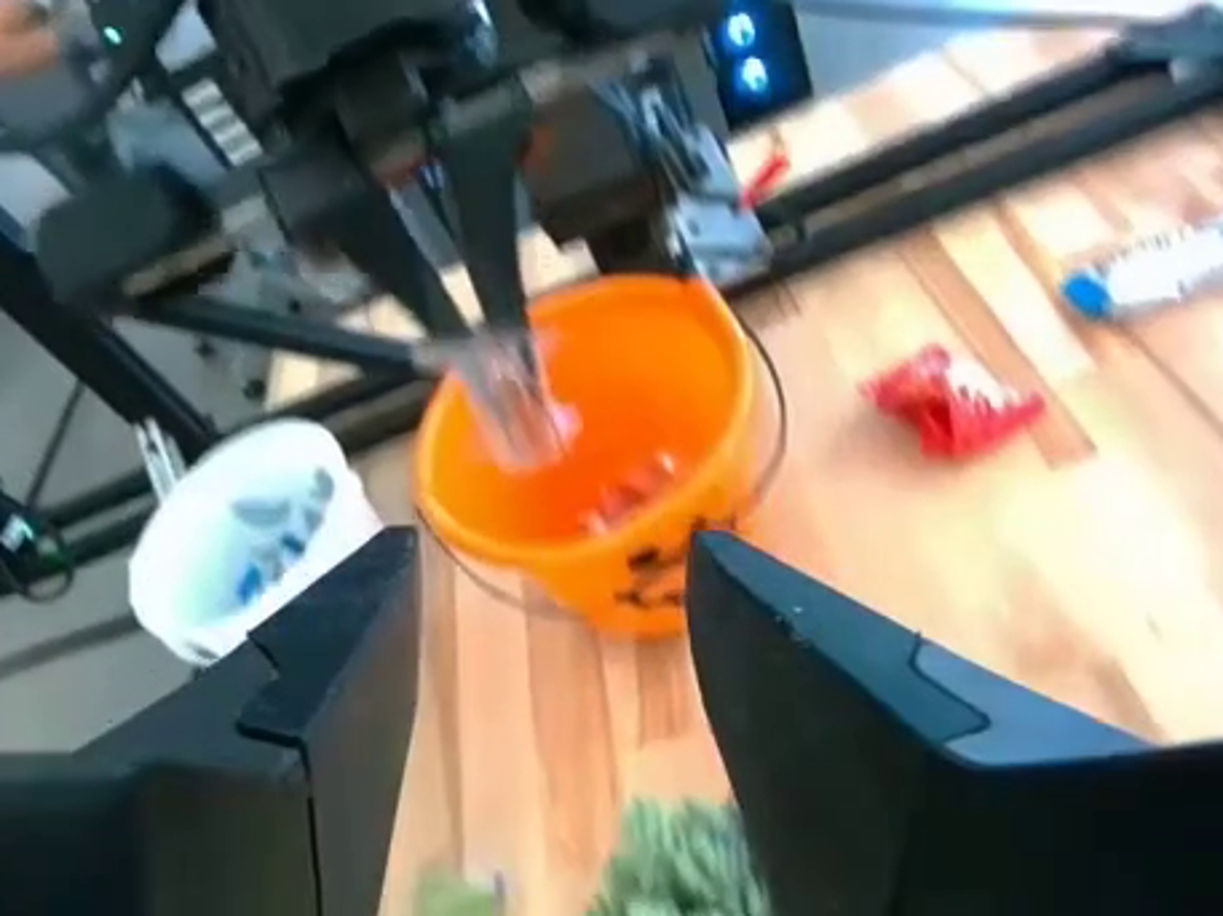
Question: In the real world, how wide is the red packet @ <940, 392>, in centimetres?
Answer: 6.7 cm

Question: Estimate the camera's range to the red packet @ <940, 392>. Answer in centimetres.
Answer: 44.3 cm

